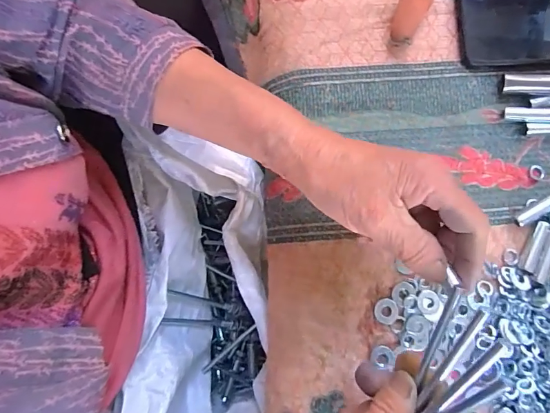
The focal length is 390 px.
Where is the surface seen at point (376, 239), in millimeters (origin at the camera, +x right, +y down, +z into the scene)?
(59, 18, 218)

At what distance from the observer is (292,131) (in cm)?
22.6

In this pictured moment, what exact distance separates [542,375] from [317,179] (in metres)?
0.231

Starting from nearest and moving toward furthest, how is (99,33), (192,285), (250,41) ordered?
1. (99,33)
2. (250,41)
3. (192,285)

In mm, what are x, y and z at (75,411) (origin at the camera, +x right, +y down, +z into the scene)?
(-114, 118, 257)

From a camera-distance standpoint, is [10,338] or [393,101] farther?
[393,101]

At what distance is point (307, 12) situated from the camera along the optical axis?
312mm

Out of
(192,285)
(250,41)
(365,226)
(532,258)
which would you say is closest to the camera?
(365,226)

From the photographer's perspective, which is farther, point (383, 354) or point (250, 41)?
point (250, 41)

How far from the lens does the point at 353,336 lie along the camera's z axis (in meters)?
0.301

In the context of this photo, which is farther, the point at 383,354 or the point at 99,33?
the point at 383,354

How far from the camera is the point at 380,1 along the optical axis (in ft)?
1.004

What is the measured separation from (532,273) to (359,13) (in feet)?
0.841

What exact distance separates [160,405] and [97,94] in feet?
0.890

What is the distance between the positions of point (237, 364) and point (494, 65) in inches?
17.61

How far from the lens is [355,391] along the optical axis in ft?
0.965

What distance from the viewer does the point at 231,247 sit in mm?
357

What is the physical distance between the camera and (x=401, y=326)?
29.9 centimetres

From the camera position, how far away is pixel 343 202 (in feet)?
0.709

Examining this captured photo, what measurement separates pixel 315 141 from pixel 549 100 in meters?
0.227

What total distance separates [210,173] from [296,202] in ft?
0.309

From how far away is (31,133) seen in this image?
0.765ft

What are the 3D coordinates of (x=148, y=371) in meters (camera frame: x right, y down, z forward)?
(-0.114, 0.151, 0.396)
